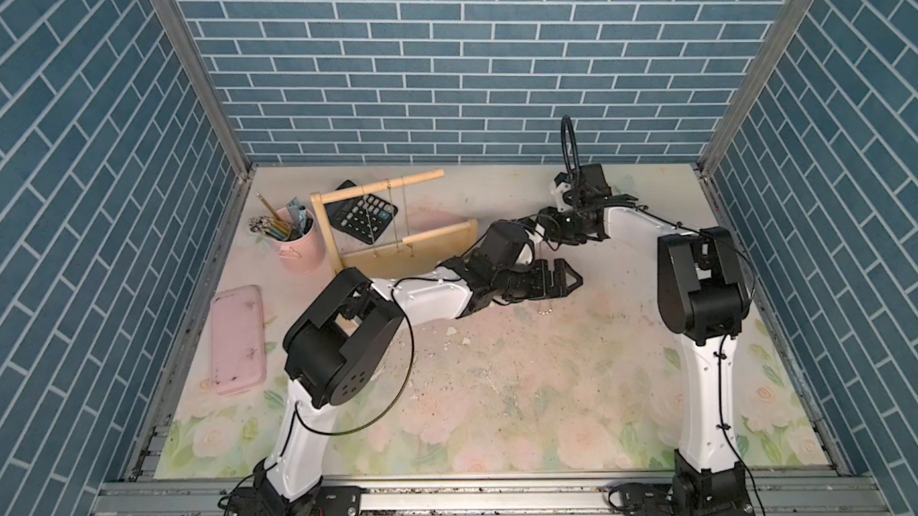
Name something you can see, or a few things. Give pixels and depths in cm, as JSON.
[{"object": "black calculator", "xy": [365, 219], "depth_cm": 109.6}, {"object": "pink pen holder cup", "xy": [306, 253], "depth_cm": 98.1}]
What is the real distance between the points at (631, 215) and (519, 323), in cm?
33.6
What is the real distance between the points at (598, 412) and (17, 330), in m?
0.870
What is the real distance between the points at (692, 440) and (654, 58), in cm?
74.3
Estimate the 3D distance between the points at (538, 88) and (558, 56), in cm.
8.7
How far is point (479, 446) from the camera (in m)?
0.820
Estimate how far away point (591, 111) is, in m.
1.142
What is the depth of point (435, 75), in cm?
106.6
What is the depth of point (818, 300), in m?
0.902
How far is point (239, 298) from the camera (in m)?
0.965
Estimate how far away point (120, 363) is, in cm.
81.9
